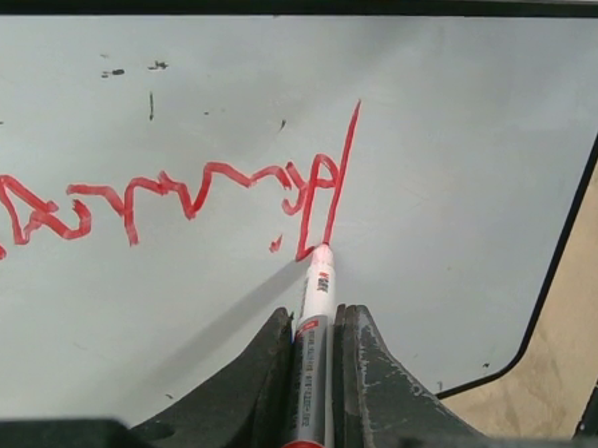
Camera distance of the spot at (x=280, y=190)? (Unit: inches) Answer in a sentence.
In this image, the depth of the spot at (x=280, y=190) is roughly 7.8 in.
please estimate depth for the spot at (x=98, y=403)
(Unit: inches) Answer in a sentence.
From the lens, the spot at (x=98, y=403) is about 8.5 in away.
The spot at (x=419, y=392) — depth? (Unit: inches) Answer in a sentence.
The distance from the camera to the spot at (x=419, y=392) is 3.5 in.
